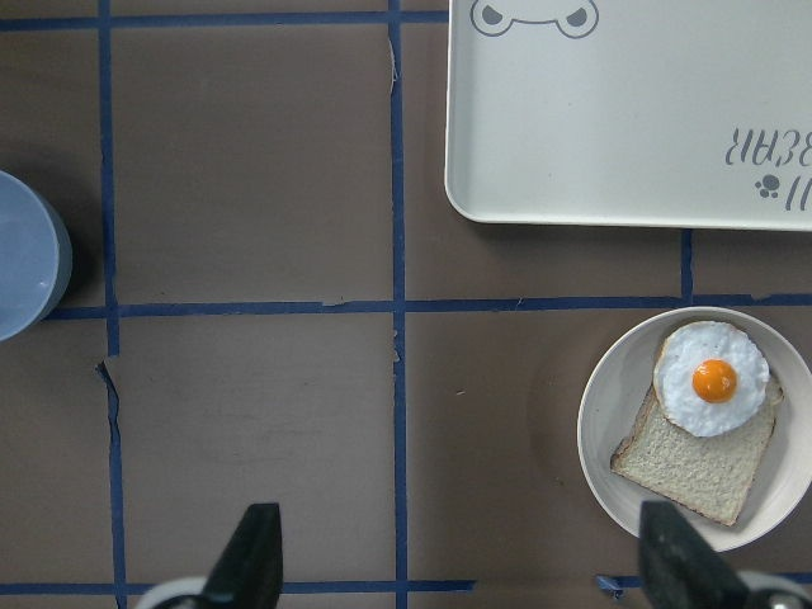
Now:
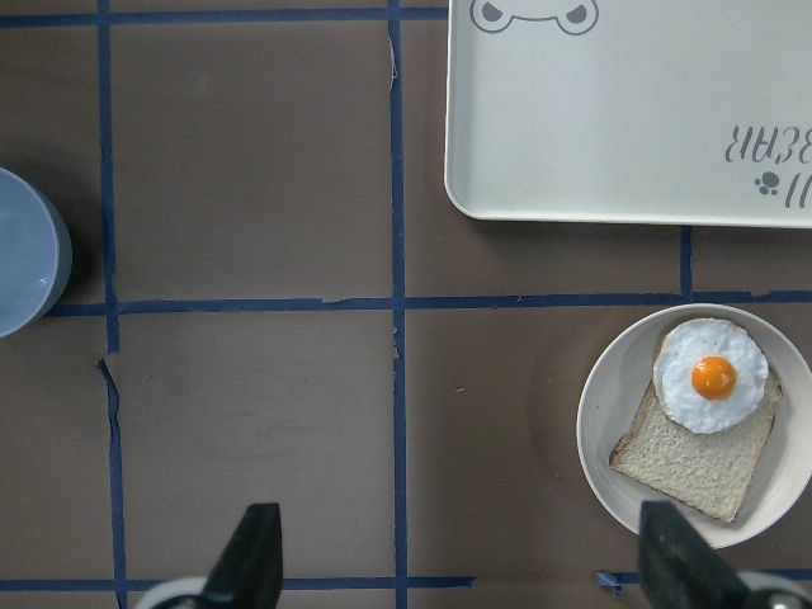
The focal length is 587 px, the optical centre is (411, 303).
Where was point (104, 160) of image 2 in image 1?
[105, 163]
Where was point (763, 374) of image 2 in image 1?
[764, 378]
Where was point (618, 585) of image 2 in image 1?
[619, 589]
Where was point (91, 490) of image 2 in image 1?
[91, 493]
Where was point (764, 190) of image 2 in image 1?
[764, 193]
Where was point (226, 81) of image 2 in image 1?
[226, 84]
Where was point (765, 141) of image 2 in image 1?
[766, 144]
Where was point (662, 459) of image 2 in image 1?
[663, 463]
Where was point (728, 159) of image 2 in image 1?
[729, 161]
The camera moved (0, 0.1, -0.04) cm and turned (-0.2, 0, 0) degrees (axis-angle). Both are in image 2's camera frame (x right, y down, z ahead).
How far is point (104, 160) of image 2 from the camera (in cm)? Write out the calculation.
In image 1: (105, 163)
Lens distortion: small
Without the rotation = (105, 163) rotated by (0.2, 0, 0) degrees = (105, 161)
Disparity in x = 105 - 104 = 1 px, too small to triangulate
Estimated depth ≈ 48.9 cm
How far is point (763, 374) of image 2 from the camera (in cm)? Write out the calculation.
In image 1: (764, 378)
Lens distortion: small
Without the rotation = (764, 378) rotated by (0.2, 0, 0) degrees = (764, 376)
Disparity in y = 376 - 374 = 2 px, too small to triangulate
Estimated depth ≈ 47.1 cm
